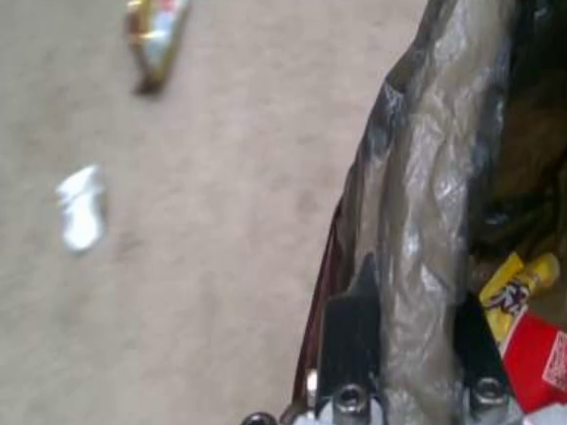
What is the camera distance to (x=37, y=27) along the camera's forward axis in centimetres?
78.8

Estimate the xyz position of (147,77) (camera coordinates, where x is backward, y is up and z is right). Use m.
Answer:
(-0.730, 0.143, -0.190)

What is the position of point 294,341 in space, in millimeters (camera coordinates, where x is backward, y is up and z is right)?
(-507, -103, 13)

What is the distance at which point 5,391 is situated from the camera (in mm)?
490

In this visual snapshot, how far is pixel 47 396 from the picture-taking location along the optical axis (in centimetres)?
48.5

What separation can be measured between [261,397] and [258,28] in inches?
19.13

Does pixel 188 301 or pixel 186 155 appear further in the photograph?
pixel 186 155

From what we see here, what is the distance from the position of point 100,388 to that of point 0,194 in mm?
252

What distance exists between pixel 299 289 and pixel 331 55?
34.3cm

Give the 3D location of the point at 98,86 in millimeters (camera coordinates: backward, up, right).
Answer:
(-726, 130, -255)

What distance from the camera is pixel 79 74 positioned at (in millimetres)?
738

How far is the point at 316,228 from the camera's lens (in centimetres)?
58.4

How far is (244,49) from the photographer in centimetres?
77.2

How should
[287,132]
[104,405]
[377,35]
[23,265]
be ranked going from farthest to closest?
[377,35] > [287,132] > [23,265] > [104,405]

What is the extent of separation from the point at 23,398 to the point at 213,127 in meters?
0.331

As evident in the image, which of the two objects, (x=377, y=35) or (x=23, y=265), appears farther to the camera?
(x=377, y=35)

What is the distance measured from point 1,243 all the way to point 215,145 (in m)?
0.257

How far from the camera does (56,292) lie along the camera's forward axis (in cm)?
55.1

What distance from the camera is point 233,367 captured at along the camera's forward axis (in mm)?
492

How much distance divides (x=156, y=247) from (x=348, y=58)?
379 mm

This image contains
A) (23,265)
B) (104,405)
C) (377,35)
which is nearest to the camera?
(104,405)

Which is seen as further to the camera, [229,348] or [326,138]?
[326,138]

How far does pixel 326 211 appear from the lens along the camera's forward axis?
23.51 inches
